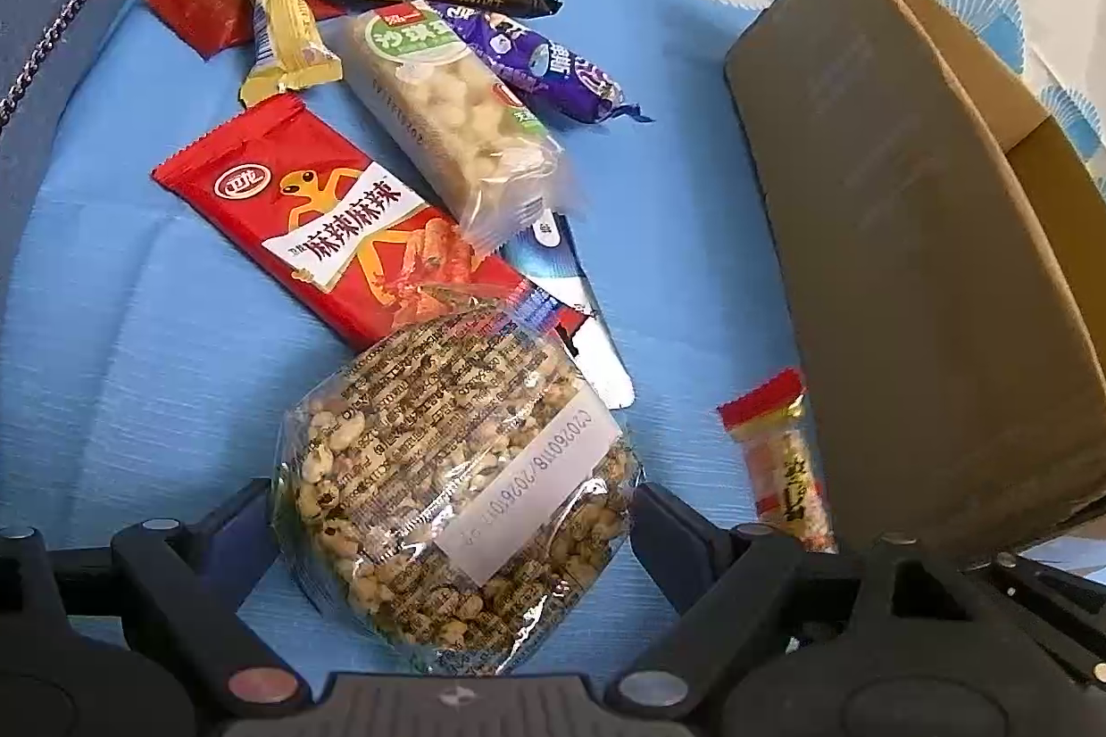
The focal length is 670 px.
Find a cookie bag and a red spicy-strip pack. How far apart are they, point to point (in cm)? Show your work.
Cookie bag: at (453, 492), depth ~ 13.6 cm
Red spicy-strip pack: at (294, 194), depth ~ 21.1 cm
Gap in the image plane ~ 9.5 cm
Depth gap = 21.1 - 13.6 = 7.5 cm
Total distance = sqrt(gap in the image plane**2 + depth gap**2) = sqrt(9.5**2 + 7.5**2) = 12.1 cm
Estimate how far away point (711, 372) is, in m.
0.254
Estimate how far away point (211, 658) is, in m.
0.063
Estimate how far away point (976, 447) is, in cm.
17.8
